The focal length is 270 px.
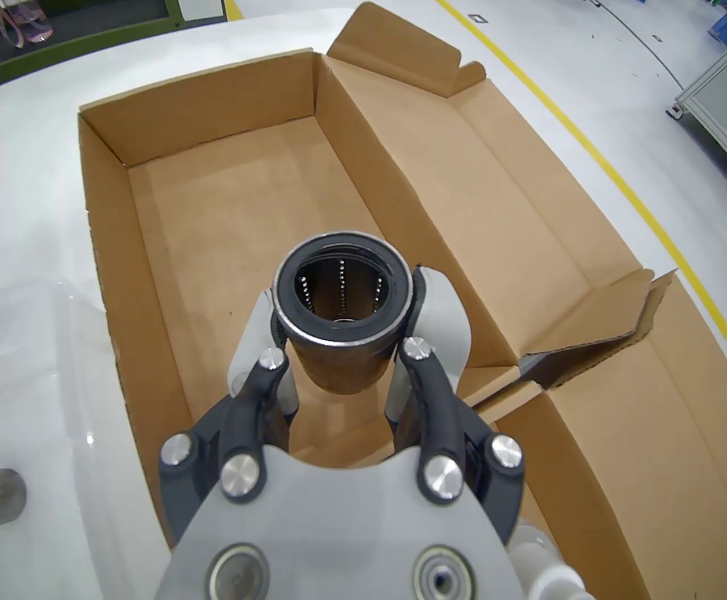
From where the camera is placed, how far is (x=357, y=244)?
11.3 cm

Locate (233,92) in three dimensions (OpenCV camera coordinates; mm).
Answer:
(-111, -184, 244)

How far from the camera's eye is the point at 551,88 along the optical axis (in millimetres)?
1492

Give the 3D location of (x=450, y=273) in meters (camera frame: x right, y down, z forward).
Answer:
(0.070, -0.012, 0.193)

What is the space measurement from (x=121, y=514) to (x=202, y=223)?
229 millimetres

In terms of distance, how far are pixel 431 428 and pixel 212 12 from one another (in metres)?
2.074

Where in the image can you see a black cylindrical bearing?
[342,296]

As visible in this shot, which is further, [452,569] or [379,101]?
[379,101]

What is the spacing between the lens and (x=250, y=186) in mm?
263

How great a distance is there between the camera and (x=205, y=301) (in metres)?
0.224

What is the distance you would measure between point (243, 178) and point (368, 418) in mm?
247

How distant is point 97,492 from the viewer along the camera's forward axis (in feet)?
0.573

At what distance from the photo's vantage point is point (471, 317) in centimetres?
18.7

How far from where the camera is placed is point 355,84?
24.1 cm

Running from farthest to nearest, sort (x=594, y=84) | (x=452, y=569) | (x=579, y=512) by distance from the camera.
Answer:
(x=594, y=84) → (x=579, y=512) → (x=452, y=569)

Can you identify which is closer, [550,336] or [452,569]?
[452,569]

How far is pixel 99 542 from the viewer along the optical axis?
165 millimetres

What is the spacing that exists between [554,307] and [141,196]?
38.1 cm
